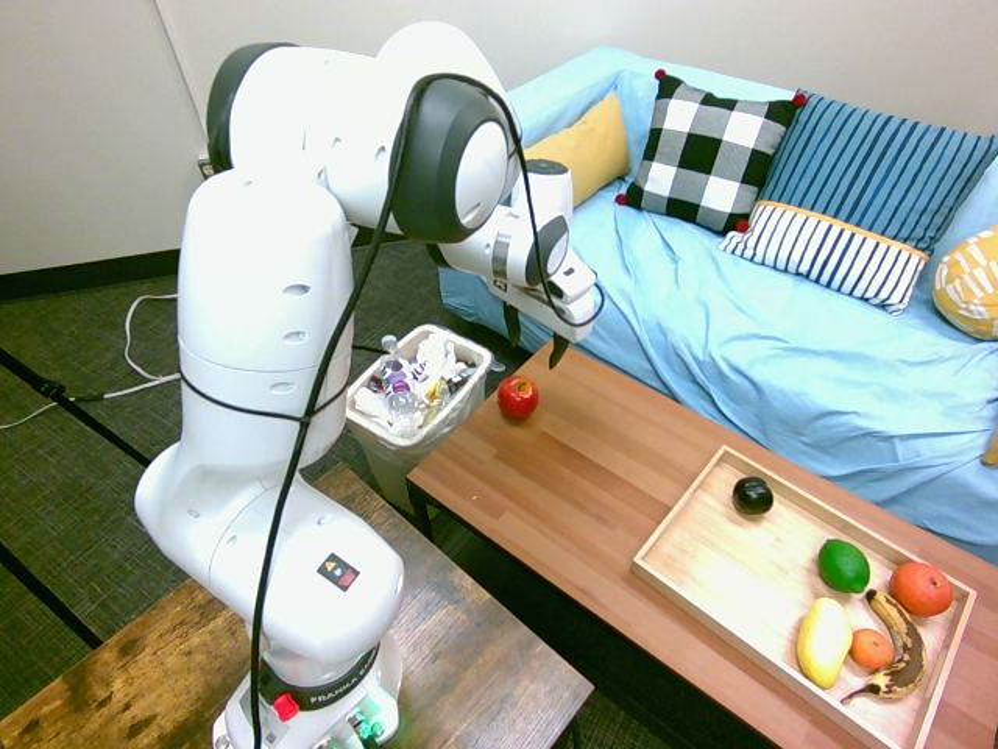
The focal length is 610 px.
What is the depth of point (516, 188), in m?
0.828
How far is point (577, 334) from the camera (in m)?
0.934
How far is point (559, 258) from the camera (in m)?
0.829
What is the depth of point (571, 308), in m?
0.902
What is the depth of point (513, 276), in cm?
80.3
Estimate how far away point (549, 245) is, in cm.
78.3
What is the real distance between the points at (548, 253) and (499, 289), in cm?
24.3
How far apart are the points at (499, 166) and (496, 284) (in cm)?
45.8
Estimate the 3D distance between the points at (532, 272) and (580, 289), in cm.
12.9
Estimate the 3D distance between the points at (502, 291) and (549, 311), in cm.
10.4
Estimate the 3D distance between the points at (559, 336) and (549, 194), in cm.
25.1
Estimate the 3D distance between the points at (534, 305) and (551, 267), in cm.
16.3
